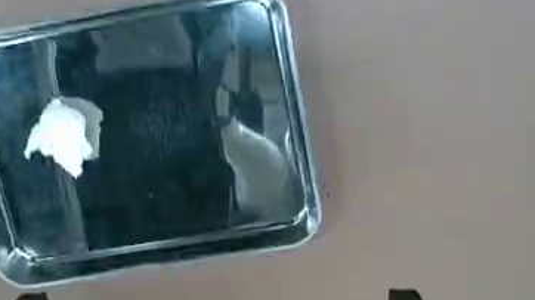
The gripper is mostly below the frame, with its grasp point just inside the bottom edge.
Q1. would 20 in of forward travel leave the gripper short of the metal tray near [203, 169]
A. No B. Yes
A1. A.

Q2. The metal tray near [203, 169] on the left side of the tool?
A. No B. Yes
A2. B.

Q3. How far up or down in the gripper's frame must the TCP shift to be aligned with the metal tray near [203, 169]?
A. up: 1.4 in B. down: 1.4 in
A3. B.

